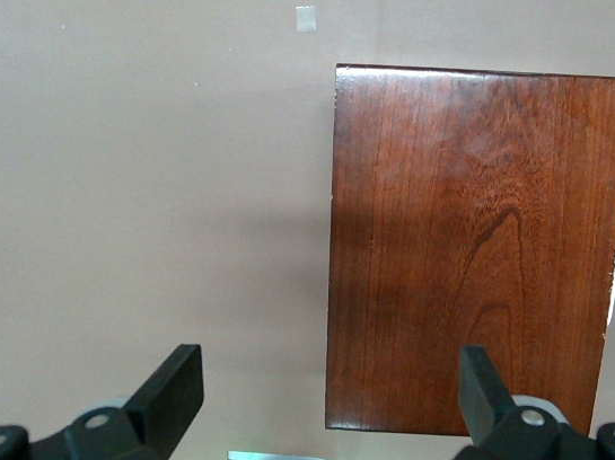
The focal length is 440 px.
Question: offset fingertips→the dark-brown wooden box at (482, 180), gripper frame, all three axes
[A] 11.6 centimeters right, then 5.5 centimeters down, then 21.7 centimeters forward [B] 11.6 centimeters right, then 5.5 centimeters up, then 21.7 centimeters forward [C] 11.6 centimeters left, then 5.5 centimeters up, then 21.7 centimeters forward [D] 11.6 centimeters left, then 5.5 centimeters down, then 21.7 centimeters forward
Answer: [B] 11.6 centimeters right, then 5.5 centimeters up, then 21.7 centimeters forward

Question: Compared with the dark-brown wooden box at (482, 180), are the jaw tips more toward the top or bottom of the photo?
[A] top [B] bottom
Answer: [B] bottom

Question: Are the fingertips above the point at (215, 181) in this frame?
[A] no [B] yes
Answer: [A] no

